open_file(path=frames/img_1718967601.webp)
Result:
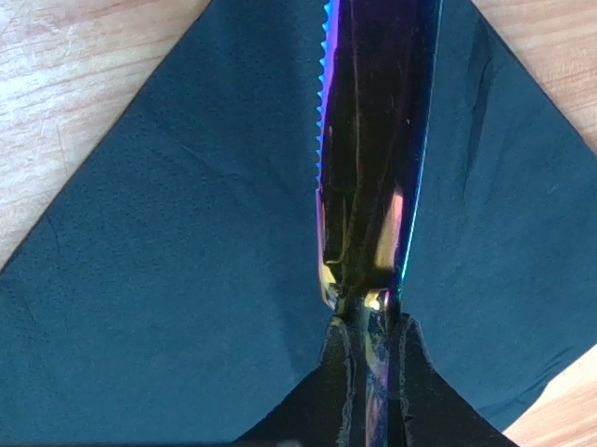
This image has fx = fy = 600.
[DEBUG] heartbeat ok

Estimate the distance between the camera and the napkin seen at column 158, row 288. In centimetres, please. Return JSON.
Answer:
{"estimate_cm": 18.0}
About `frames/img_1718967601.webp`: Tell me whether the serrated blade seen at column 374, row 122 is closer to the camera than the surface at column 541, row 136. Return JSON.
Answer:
{"estimate": true}
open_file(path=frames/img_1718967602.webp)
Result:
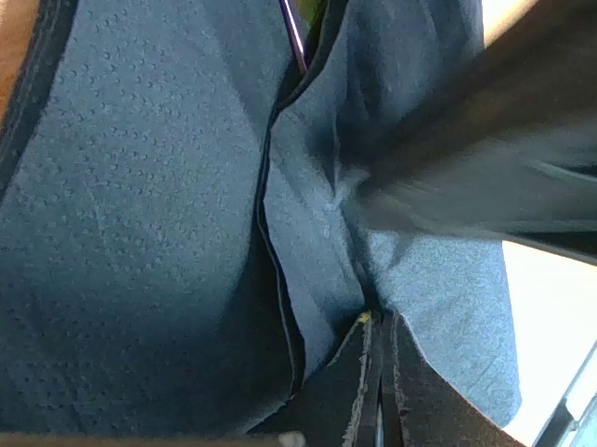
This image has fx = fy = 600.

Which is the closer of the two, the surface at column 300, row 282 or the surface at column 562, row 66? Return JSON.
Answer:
{"estimate": "surface at column 562, row 66"}
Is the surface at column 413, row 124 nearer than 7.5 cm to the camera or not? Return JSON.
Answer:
{"estimate": false}
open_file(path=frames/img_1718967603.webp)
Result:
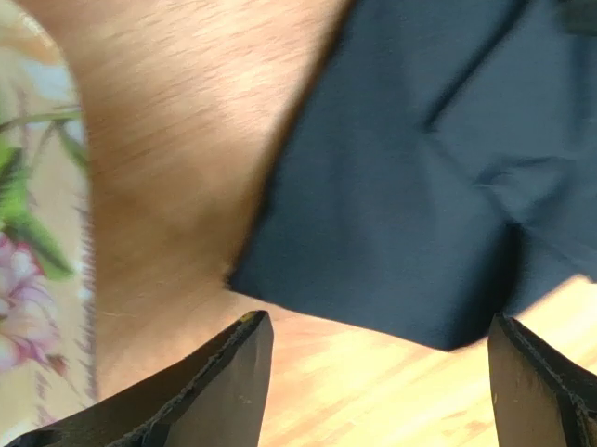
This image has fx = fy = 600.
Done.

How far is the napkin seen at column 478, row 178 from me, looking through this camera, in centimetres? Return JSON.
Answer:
{"estimate_cm": 17.7}
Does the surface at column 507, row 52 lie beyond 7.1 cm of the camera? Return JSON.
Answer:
{"estimate": true}
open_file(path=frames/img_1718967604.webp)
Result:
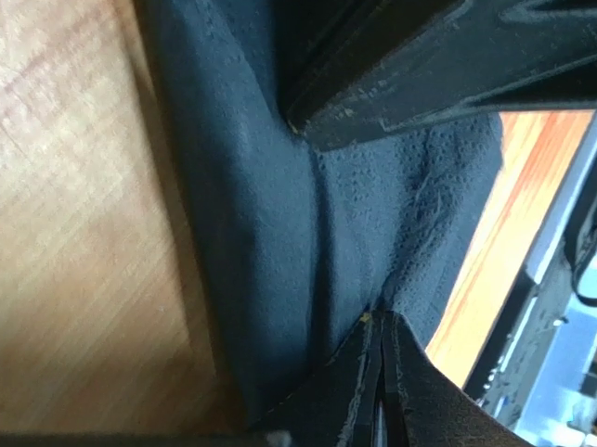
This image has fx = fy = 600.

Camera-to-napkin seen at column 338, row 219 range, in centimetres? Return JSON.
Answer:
{"estimate_cm": 11.6}
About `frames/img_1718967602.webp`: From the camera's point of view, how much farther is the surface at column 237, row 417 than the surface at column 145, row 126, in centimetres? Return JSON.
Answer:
{"estimate_cm": 2.9}
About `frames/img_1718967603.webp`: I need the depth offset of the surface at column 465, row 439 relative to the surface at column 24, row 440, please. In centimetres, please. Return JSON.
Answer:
{"estimate_cm": 15.5}
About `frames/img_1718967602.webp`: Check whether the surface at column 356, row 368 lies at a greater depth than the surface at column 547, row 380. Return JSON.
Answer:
{"estimate": false}
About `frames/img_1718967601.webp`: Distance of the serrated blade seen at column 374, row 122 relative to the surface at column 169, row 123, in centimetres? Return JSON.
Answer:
{"estimate_cm": 5.9}
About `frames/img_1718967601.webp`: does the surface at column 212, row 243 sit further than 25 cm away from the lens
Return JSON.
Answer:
{"estimate": false}
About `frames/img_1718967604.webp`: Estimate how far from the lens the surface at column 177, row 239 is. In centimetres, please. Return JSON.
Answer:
{"estimate_cm": 9.6}
